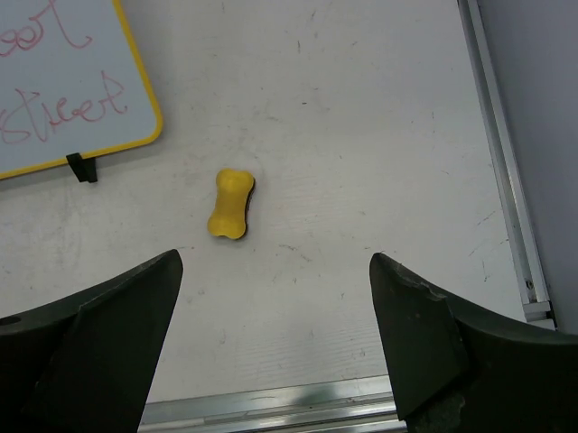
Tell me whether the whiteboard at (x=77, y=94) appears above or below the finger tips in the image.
above

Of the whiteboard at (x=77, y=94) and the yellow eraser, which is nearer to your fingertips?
the yellow eraser

